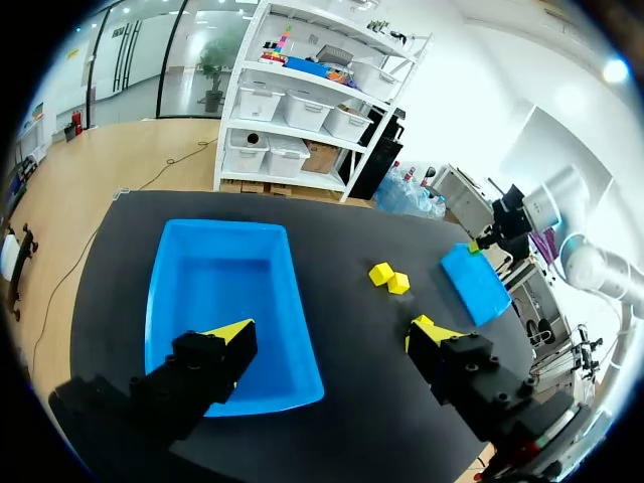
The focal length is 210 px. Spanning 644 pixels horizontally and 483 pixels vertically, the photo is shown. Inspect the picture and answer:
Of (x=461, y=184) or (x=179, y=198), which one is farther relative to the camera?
(x=461, y=184)

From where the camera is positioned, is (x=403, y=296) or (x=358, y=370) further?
(x=403, y=296)

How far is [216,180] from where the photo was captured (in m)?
1.320

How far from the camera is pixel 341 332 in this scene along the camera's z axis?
0.296 meters

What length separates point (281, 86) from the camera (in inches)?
51.34

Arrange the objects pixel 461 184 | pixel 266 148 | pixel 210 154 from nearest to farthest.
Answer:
1. pixel 266 148
2. pixel 210 154
3. pixel 461 184

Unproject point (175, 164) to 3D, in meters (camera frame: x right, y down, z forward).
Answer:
(-1.324, -0.691, 1.337)

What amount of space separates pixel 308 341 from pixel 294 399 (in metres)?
0.064

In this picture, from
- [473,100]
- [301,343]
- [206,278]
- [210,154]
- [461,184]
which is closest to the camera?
[301,343]

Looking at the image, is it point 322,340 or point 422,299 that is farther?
point 422,299

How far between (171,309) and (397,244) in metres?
0.488

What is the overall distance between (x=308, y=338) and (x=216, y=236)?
0.179 metres

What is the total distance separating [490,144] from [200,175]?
3.863m

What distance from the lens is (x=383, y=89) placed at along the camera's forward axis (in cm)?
118.4

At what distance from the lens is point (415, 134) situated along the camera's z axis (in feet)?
6.897

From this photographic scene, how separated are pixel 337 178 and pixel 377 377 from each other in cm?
176.5

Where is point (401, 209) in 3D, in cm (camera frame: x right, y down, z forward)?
(62.6, -32.4, 180.6)

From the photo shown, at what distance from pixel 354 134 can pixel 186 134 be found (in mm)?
1820

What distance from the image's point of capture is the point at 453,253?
0.498m

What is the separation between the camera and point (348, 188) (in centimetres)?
179.9

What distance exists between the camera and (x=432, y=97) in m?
1.767

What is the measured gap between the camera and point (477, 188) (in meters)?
2.260

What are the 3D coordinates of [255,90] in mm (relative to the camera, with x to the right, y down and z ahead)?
(-470, -956, 976)
